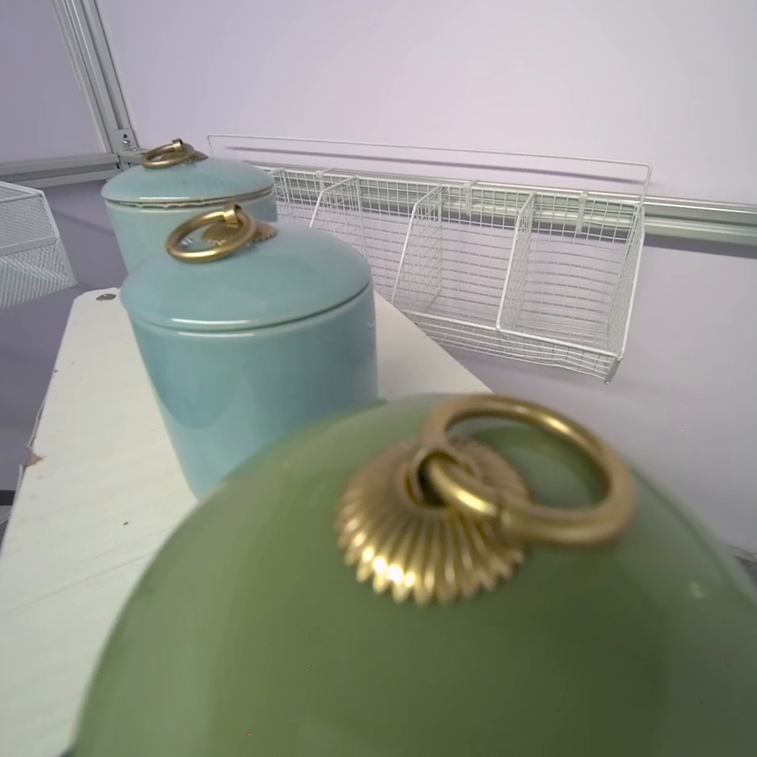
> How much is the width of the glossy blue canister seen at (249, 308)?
Something like 2.7 inches.
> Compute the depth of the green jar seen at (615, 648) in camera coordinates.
Maybe 3.5 inches.
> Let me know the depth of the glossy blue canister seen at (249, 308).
Estimated at 4.4 inches.
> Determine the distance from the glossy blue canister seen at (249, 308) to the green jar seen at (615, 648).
Around 4.5 inches, point to point.
